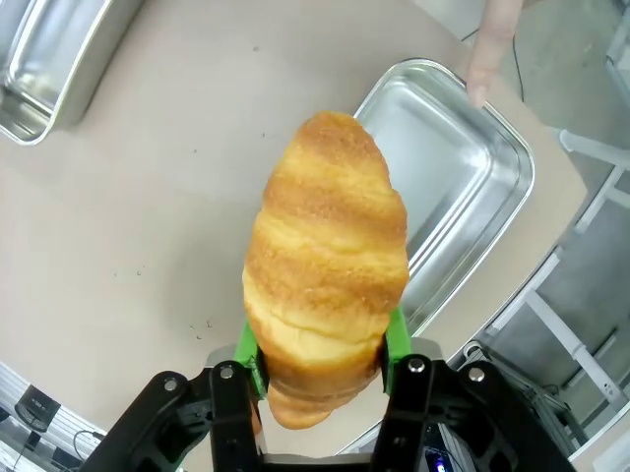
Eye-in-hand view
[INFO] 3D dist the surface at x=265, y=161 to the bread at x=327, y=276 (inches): 6.6
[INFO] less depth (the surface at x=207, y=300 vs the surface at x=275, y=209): surface at x=275, y=209
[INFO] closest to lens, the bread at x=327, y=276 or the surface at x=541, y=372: bread at x=327, y=276
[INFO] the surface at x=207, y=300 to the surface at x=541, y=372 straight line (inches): 78.3
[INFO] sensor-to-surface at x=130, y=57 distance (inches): 8.4
